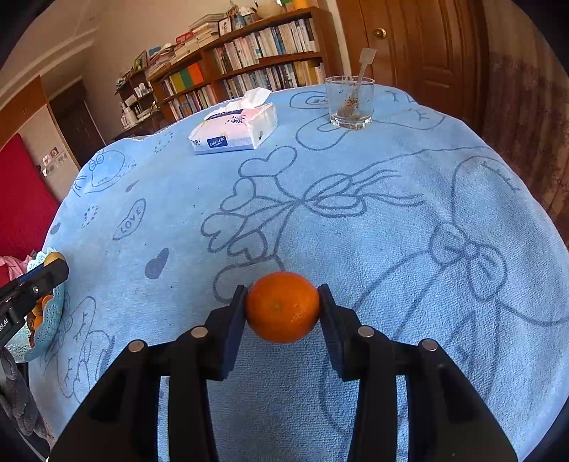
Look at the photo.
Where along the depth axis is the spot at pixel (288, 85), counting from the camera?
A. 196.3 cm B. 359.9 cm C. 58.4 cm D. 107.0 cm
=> D.
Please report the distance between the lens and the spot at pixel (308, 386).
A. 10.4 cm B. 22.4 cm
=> A.
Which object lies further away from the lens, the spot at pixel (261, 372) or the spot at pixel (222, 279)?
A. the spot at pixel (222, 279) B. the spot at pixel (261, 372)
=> A.
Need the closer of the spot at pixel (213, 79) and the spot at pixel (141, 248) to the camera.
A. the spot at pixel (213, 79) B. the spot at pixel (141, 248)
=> B.
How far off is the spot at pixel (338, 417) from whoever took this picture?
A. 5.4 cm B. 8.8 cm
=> B.
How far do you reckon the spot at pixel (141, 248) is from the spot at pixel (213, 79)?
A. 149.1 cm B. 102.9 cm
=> A.
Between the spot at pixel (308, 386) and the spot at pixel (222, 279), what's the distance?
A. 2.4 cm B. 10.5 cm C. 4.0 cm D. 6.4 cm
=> B.
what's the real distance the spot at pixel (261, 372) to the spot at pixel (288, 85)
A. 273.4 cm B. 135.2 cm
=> B.
